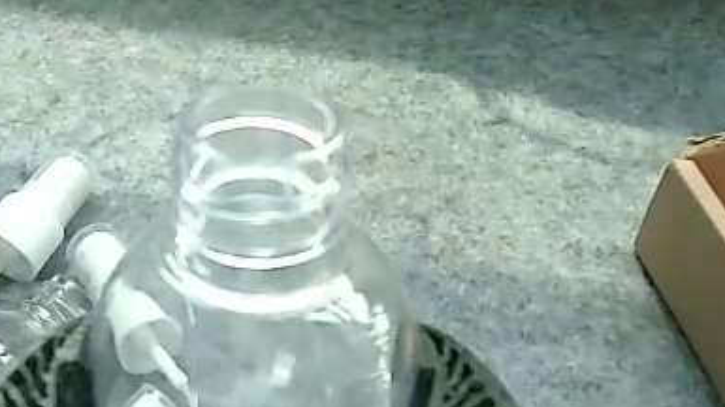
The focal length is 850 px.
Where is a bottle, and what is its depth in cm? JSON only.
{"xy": [255, 309], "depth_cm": 10.3}
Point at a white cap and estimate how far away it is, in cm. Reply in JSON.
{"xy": [21, 232], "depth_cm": 24.8}
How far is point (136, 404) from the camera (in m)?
0.108
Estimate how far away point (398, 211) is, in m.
0.271
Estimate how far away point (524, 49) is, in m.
0.314
